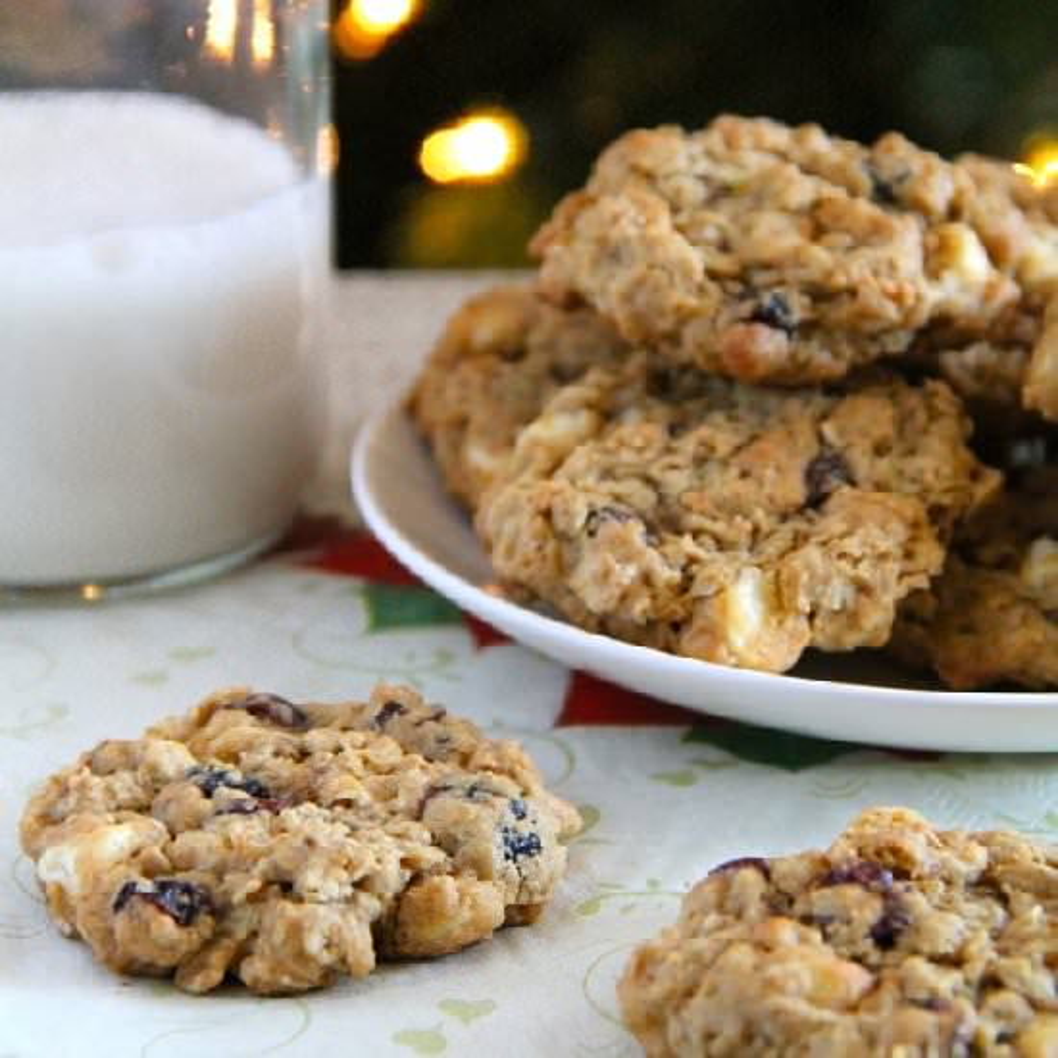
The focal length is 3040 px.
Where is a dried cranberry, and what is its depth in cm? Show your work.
Location: (168, 897)
Edge pixels: (118, 891), (212, 905)
Size in the image = √((212 - 118)² + (905 - 891)²) = 95 px
Real size ≈ 1.3 cm
Distance from the camera = focal length × real size / size in the image = 3040 × 1.3 / 95 = 41.6 cm
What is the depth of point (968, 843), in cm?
40.2
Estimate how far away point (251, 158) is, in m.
0.536
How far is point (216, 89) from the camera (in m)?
0.529
